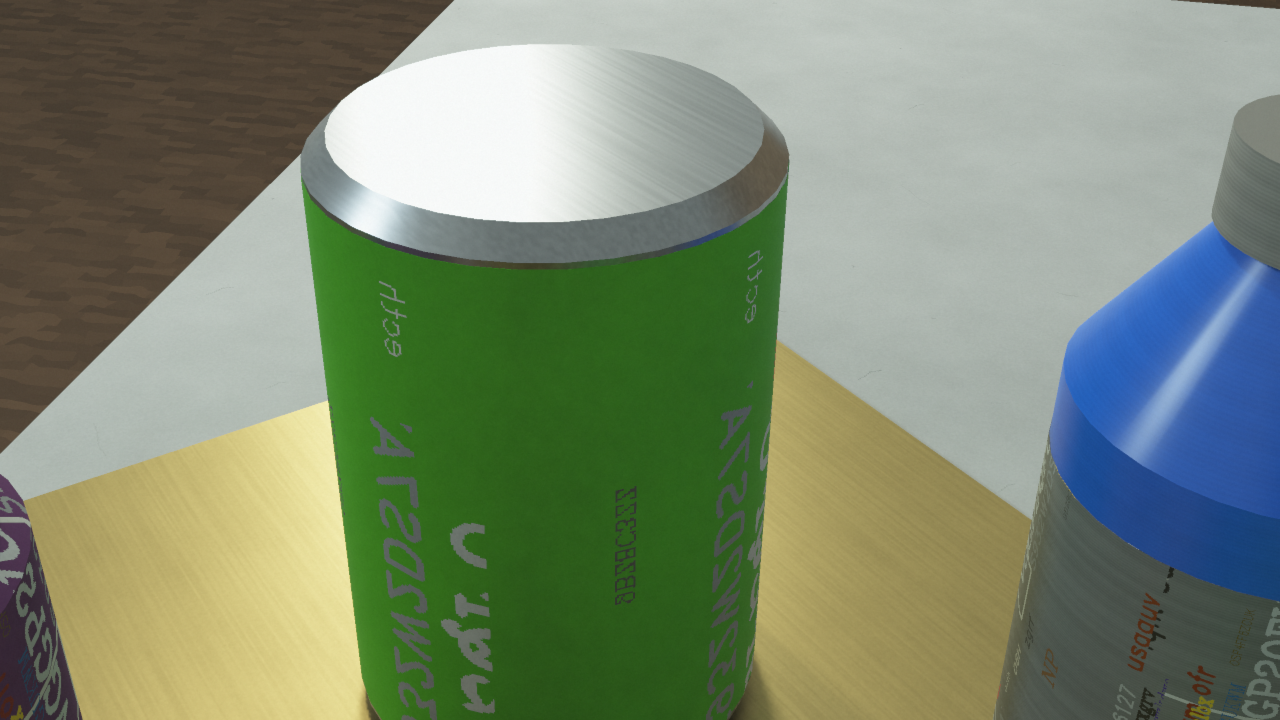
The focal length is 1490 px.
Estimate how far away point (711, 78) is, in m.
0.241
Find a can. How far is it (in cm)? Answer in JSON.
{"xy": [550, 379], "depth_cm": 20.6}
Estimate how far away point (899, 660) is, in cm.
28.4
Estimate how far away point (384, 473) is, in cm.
22.5
